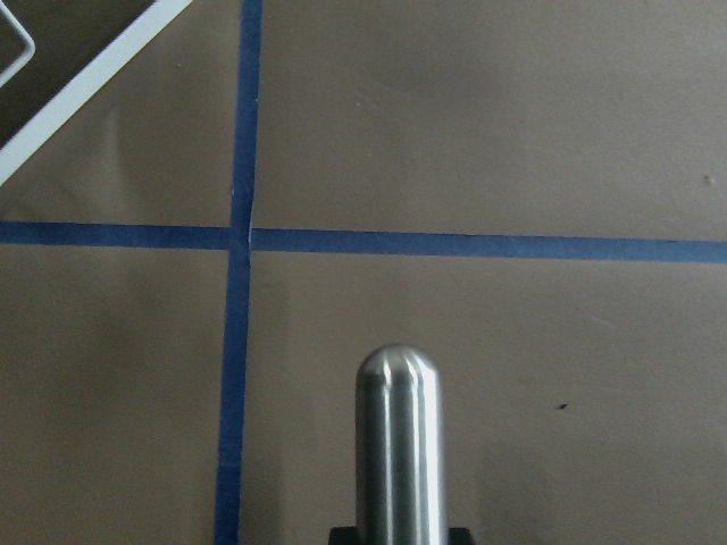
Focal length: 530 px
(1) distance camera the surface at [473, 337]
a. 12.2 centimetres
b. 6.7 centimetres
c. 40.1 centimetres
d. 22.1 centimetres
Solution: d. 22.1 centimetres
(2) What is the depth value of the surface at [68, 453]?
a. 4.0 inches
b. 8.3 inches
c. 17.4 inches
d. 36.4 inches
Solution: b. 8.3 inches
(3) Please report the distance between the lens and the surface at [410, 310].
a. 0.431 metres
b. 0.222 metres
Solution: b. 0.222 metres
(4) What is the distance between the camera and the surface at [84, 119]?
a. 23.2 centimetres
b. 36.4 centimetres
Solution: a. 23.2 centimetres
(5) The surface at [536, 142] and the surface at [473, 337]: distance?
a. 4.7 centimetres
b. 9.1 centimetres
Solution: b. 9.1 centimetres
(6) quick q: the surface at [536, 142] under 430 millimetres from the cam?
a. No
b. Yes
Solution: b. Yes
